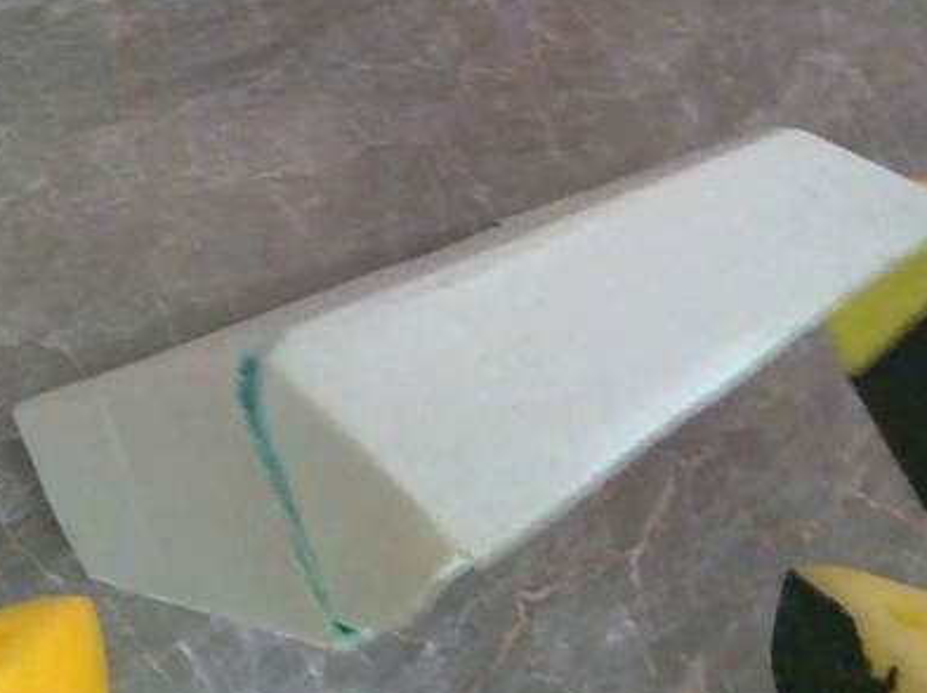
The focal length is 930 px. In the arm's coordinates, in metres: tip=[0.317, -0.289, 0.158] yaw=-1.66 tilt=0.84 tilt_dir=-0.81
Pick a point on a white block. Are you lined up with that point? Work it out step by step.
White block: at (298, 472)
Going straight down, the gripper lands at: (360, 595)
Error right in the image ~ -0.005 m
Error up in the image ~ 0.014 m
Image right, in the arm's axes = (cos(yaw), sin(yaw)) = (cos(-1.66), sin(-1.66)) = (-0.089, -0.996)
Image up, in the arm's axes = (-sin(yaw), cos(yaw)) = (0.996, -0.089)
Move = error right * image right + error up * image up = -0.005 * (-0.089, -0.996) + 0.014 * (0.996, -0.089) = (0.014, 0.004) m
Target = tip + move = (0.317, -0.289) + (0.014, 0.004) = (0.331, -0.285) m
Length of the move = sqrt(0.014**2 + 0.004**2) = 0.015 m
Lined up (within 0.02 m)? 0.015 < 0.02, so yes
